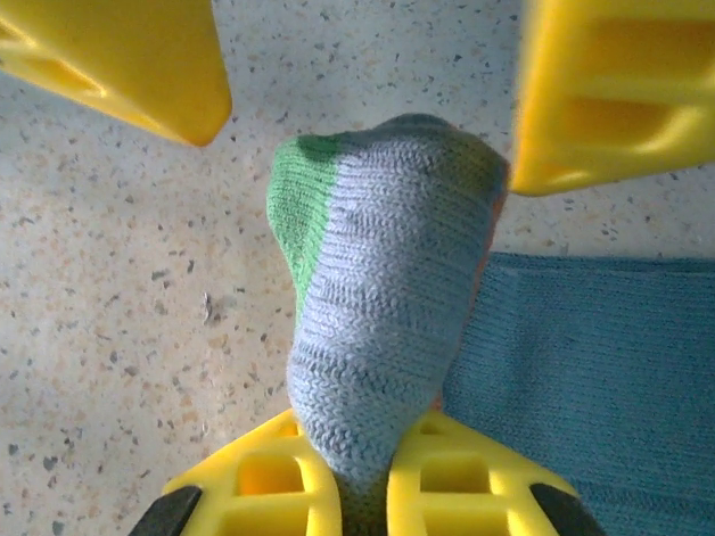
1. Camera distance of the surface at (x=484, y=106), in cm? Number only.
14.4
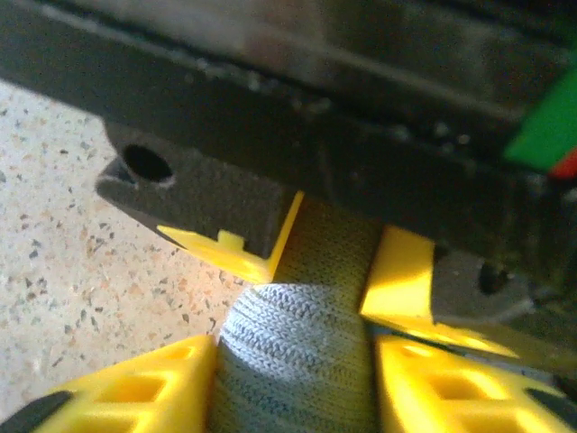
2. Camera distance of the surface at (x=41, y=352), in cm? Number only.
10.3
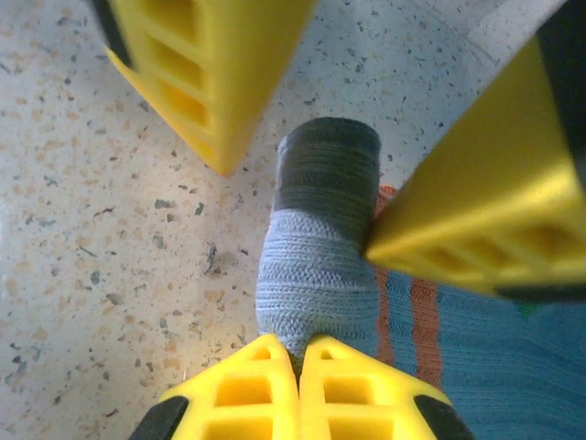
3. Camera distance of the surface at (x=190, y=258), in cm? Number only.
10.5
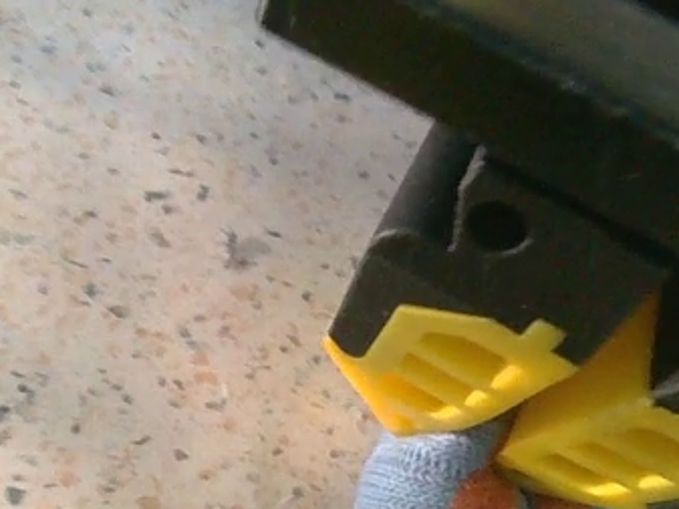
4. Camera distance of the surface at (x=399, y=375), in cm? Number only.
10.8
